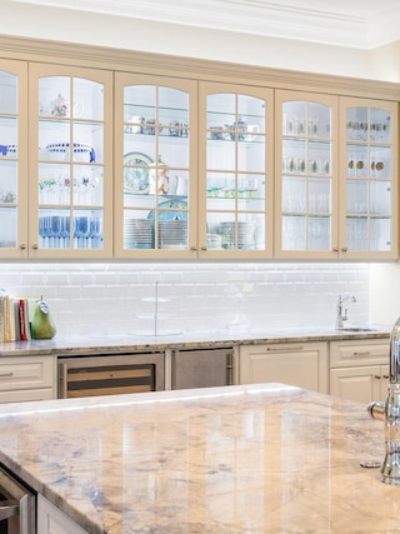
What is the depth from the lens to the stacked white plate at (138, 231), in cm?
459.8
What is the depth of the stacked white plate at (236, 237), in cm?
491.0
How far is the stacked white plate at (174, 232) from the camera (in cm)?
471.1
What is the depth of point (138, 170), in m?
4.61
